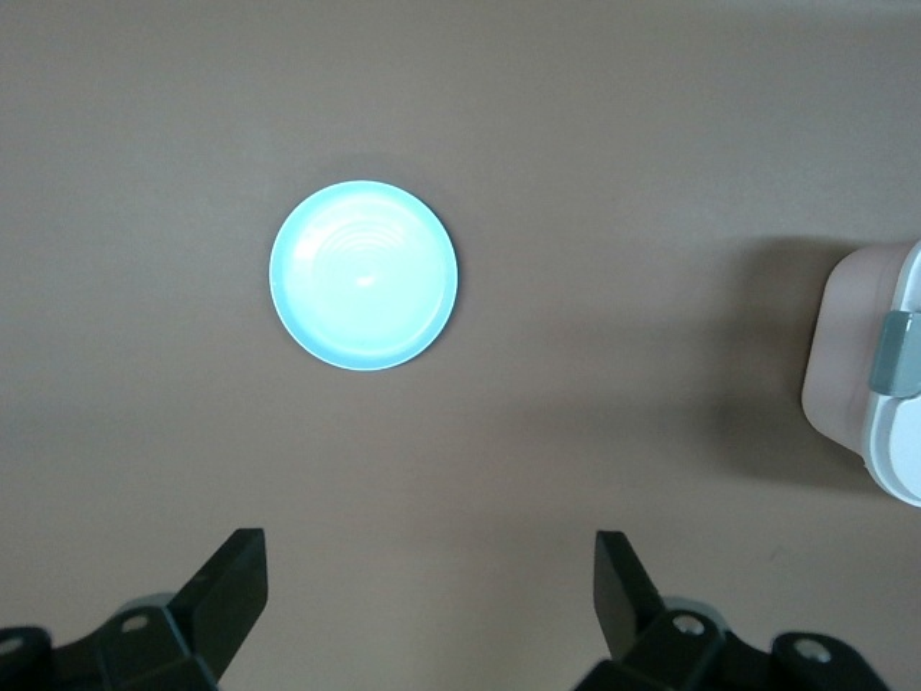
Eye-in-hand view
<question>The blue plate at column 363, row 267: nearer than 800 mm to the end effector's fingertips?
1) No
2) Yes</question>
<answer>2)</answer>
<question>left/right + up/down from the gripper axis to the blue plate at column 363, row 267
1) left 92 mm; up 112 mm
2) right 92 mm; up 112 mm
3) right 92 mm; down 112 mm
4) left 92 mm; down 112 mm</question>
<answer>1)</answer>
